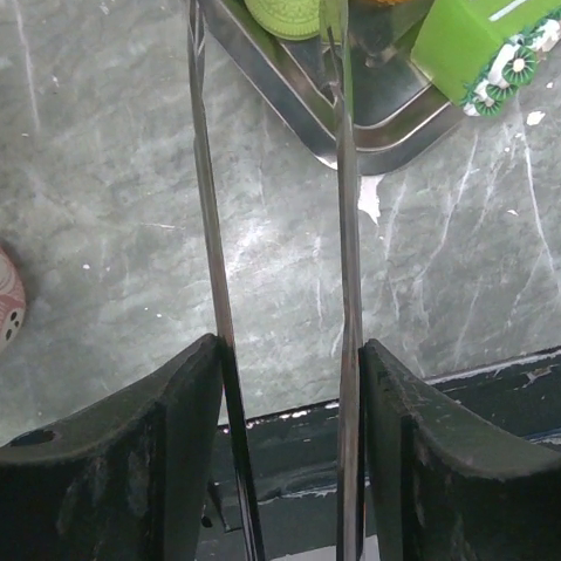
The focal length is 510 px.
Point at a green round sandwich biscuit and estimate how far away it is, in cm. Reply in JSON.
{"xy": [294, 21], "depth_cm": 20.7}
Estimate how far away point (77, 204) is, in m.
0.247
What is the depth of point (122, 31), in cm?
21.6
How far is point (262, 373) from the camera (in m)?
0.293
